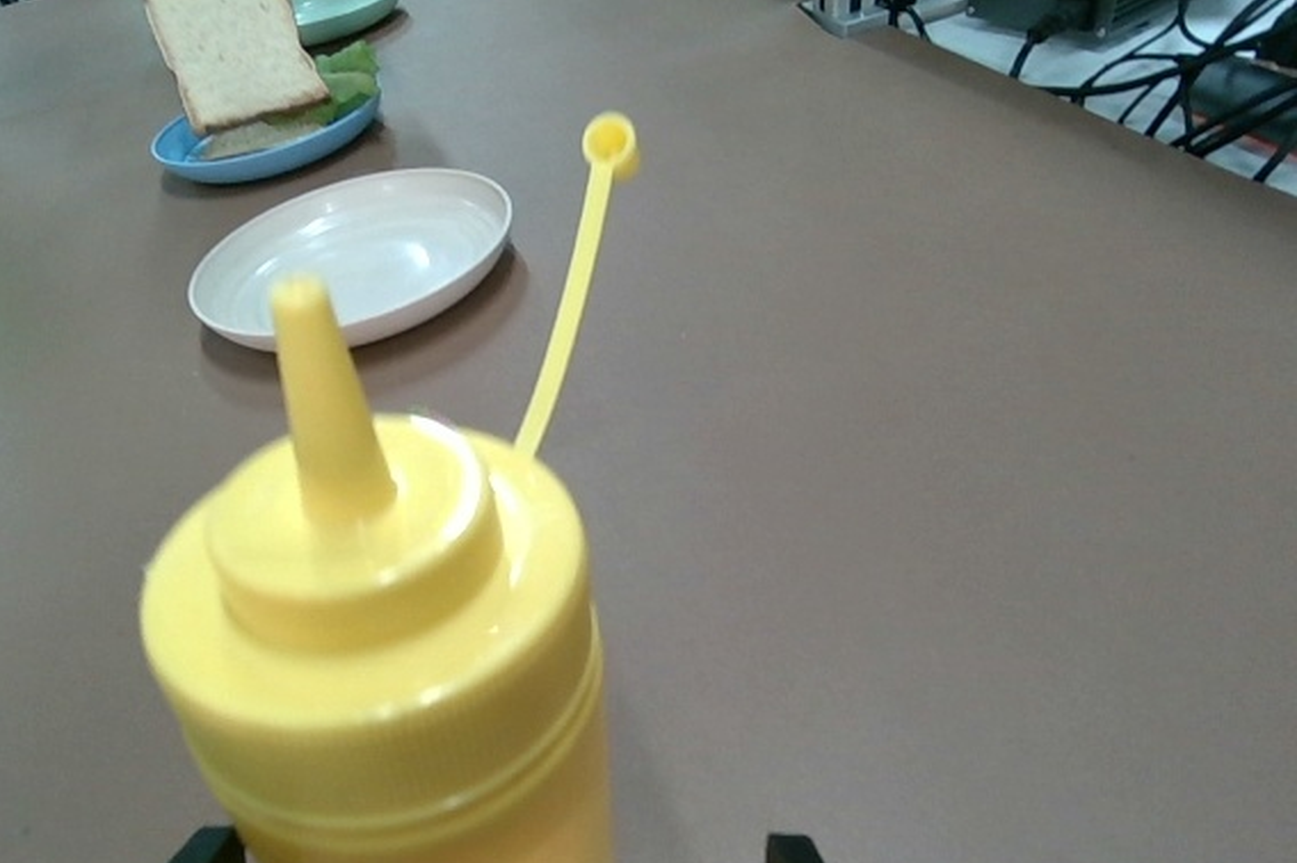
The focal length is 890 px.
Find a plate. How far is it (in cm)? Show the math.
Location: (400, 243)
Edge pixels: (194, 310), (509, 215)
Size in pixels = sqrt((509 - 194)**2 + (310 - 215)**2) = 329 px
Physical size ~ 19.3 cm
Distance from the camera = focal length * physical size / size in pixels = 890 * 19.3 / 329 = 52.2 cm
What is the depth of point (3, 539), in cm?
42.1
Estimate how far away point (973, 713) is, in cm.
26.8
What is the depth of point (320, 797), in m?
0.11
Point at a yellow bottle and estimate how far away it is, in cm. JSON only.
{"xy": [371, 619], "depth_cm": 10.9}
